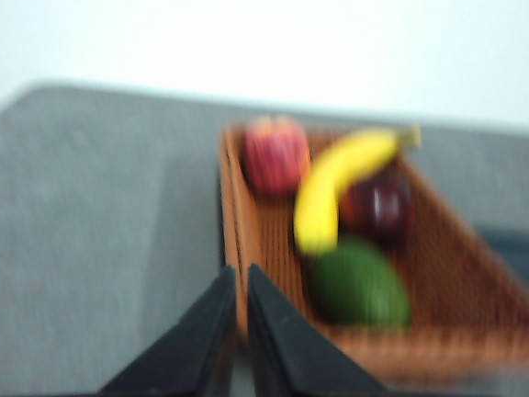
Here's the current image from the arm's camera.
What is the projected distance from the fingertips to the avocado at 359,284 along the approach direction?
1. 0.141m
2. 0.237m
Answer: 1
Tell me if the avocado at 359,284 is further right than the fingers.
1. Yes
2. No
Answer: 1
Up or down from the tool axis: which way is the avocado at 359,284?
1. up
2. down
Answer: 2
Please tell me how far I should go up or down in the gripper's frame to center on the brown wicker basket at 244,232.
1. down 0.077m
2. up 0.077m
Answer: 1
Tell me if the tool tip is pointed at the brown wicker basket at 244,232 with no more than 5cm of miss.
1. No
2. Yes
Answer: 1
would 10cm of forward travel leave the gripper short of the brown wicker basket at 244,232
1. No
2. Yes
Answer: 2
